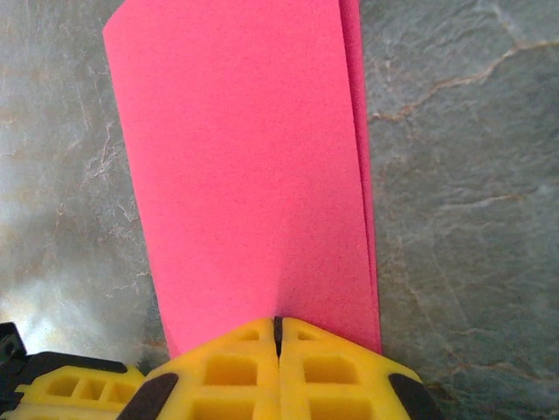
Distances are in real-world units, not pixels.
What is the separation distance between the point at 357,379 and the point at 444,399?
1.8cm

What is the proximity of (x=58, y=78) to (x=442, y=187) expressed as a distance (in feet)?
0.642

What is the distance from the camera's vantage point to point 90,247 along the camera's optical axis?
18.7 cm

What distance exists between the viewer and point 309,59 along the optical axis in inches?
2.89

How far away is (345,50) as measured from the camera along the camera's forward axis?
0.068 meters

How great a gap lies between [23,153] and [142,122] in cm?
18.7

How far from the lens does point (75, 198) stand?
19.0cm

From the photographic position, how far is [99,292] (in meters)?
0.190

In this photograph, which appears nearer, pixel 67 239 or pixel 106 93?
pixel 106 93

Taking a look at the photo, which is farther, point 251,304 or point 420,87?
point 251,304

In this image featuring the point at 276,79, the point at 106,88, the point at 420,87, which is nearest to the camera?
the point at 420,87

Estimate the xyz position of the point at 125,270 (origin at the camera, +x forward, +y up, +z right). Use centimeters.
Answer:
(16.1, -3.0, -7.5)

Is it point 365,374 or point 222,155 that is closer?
point 365,374

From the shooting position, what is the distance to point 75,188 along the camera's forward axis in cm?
18.7

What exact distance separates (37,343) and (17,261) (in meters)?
0.086

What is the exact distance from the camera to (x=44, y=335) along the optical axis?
312 millimetres

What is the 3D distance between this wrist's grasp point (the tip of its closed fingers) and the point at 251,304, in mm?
14

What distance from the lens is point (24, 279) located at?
0.329 metres

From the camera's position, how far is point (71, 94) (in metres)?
0.168

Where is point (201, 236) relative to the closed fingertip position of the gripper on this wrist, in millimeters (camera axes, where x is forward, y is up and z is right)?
(18, 26, -27)

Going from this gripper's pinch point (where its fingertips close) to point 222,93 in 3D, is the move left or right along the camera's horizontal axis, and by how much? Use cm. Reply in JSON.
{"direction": "left", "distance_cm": 1.7}

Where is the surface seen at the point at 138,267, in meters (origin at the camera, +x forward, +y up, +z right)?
(0.150, -0.027, -0.064)

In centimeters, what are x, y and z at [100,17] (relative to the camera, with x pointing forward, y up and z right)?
(13.4, 7.5, -7.2)

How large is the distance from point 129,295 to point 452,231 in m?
0.150

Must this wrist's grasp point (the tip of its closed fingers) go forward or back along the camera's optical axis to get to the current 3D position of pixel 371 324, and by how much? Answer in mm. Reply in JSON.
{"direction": "back", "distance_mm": 19}

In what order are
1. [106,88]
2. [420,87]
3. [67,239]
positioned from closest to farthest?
1. [420,87]
2. [106,88]
3. [67,239]

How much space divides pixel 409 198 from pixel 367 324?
0.030 meters
